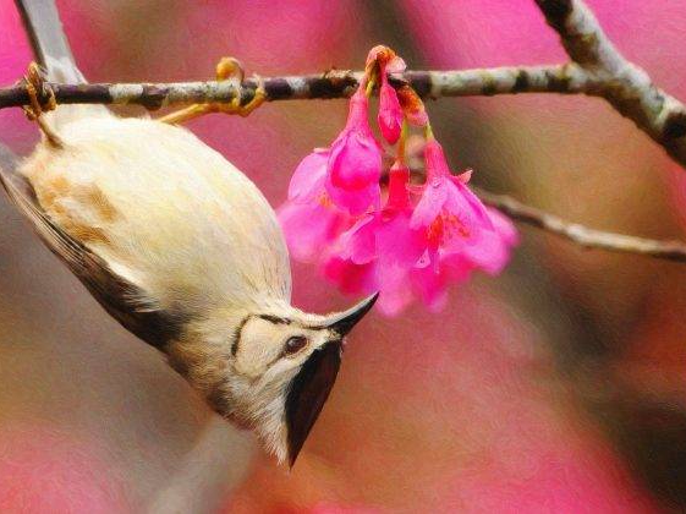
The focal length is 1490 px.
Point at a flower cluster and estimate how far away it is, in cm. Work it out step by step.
Pixel: (390, 218)
Endpoints: (344, 127), (444, 301)
Size in the image = √((444 − 344)² + (301 − 127)²) = 201 px
Physical size ≈ 4.0 cm
Distance = focal length × physical size / size in the image = 1490 × 4.0 / 201 = 29.7 cm
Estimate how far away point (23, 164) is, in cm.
37.5
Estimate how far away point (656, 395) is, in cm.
43.9
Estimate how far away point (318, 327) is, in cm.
33.2
